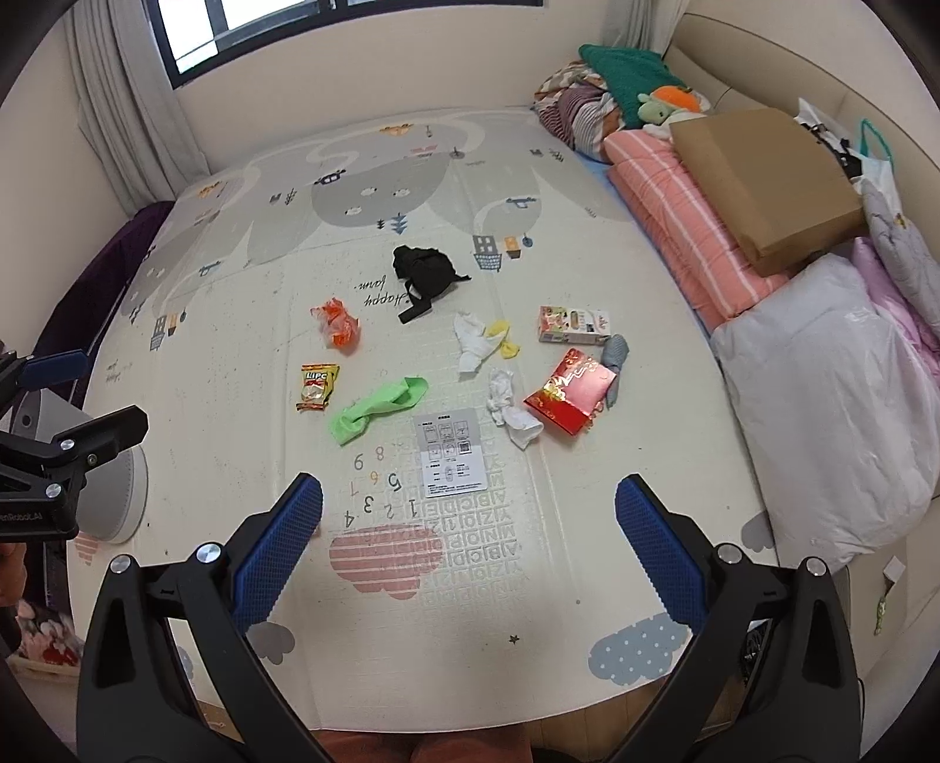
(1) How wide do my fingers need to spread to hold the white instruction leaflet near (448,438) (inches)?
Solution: approximately 3.5 inches
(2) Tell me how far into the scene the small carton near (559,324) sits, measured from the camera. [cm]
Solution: approximately 56.5 centimeters
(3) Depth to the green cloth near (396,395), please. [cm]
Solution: approximately 52.2 centimeters
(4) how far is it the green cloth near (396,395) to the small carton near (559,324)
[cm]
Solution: approximately 27.7 centimeters
